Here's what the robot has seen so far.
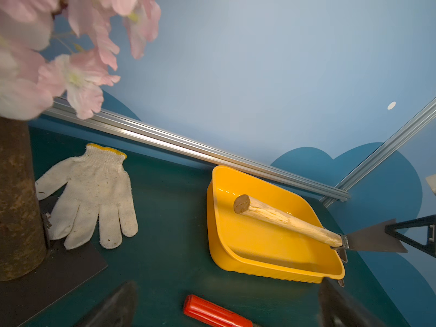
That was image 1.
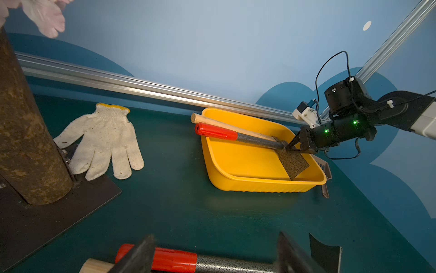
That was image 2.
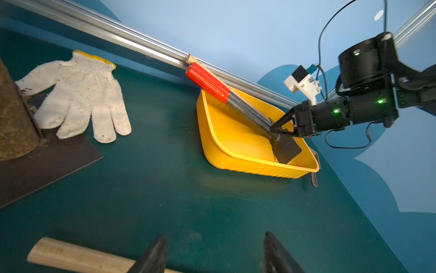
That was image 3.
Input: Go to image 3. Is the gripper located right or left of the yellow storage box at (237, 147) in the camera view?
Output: Left.
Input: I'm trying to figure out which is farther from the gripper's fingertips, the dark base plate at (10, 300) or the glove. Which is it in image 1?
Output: The glove.
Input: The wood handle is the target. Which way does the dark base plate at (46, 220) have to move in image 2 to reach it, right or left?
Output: Right.
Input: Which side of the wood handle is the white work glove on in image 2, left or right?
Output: Left.
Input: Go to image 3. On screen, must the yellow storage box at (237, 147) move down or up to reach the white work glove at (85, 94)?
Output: Up.
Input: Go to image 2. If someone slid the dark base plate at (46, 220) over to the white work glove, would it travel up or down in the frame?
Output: Up.
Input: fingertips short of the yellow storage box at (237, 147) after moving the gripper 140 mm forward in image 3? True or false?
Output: True.
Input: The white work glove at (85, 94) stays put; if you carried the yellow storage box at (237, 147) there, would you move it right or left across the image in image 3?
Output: Left.
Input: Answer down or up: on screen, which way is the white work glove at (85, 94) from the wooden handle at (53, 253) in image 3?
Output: Up.
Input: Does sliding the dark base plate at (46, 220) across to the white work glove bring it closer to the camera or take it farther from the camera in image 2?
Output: Farther.
